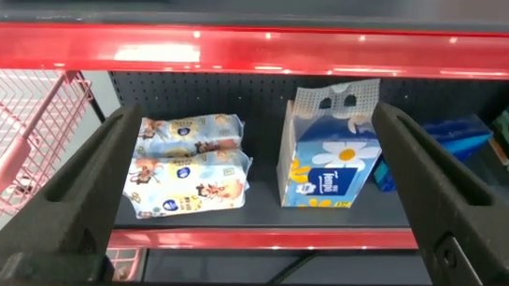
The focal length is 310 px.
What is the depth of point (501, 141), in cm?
68.0
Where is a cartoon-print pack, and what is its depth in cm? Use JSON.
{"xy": [177, 185], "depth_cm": 52.6}
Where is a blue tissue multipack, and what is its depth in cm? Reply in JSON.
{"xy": [329, 143], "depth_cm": 45.8}
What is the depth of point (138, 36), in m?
0.263
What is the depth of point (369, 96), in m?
0.473
